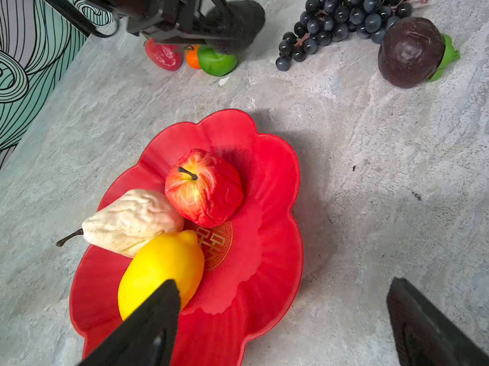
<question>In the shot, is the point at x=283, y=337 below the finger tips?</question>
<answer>Yes.</answer>
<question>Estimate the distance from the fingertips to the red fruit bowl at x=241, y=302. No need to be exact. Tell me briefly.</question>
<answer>Around 15 centimetres to the red fruit bowl.</answer>
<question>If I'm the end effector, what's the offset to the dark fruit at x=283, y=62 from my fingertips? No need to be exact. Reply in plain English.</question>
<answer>Looks like 1 centimetre to the right, 3 centimetres up and 29 centimetres forward.</answer>
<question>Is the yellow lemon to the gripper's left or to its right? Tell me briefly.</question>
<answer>Left, that's it.</answer>
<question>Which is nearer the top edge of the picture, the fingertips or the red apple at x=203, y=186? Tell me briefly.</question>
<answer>The red apple at x=203, y=186 is nearer the top of the picture than the fingertips.</answer>
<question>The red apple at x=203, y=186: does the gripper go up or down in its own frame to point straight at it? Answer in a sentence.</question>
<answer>In gripper coordinates, the vertical direction toward the red apple at x=203, y=186 is down.</answer>
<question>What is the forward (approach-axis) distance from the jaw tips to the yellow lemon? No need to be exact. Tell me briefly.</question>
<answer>Close to 9 centimetres.</answer>
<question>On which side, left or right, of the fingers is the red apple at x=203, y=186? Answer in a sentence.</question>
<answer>That's left.</answer>
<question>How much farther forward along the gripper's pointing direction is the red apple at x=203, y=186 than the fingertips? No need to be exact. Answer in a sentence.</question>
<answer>The red apple at x=203, y=186 is 13 centimetres ahead.</answer>
